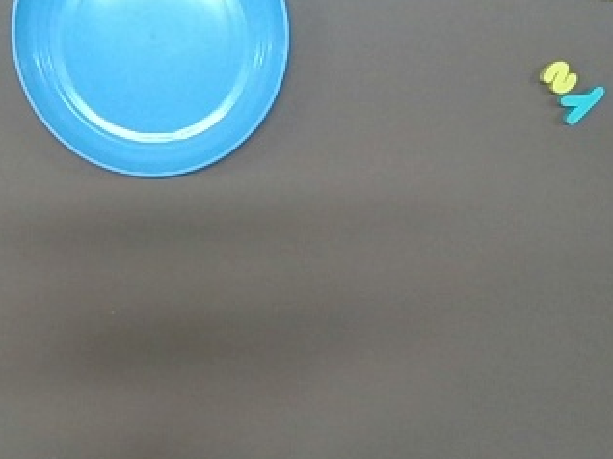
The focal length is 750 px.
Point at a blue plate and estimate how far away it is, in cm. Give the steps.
Location: (149, 35)
Edge pixels: (10, 33), (290, 33)
Span in the image = 290 - 10 = 280 px
True span: about 20.1 cm
Distance from the camera = focal length * true span / span in the image = 750 * 20.1 / 280 = 53.8 cm
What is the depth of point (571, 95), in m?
0.568
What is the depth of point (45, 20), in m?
0.538
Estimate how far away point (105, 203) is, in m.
0.592
